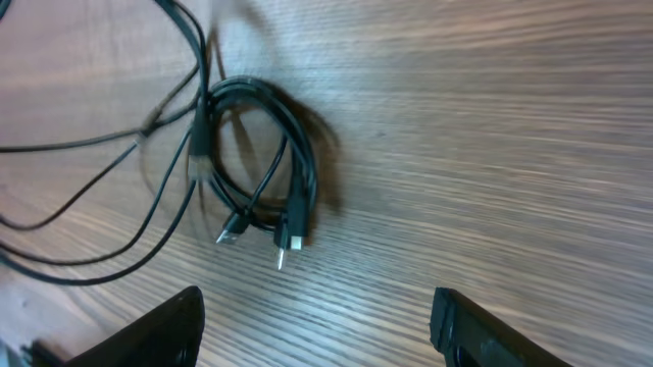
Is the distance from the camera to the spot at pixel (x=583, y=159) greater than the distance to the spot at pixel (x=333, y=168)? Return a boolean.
False
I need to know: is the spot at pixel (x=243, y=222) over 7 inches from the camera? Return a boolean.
True
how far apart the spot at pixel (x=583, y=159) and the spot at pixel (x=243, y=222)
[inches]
~7.4 inches
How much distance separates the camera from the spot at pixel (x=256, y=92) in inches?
~8.1 inches
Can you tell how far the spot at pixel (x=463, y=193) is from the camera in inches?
~6.1 inches
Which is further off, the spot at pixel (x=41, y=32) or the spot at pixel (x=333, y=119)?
The spot at pixel (x=41, y=32)
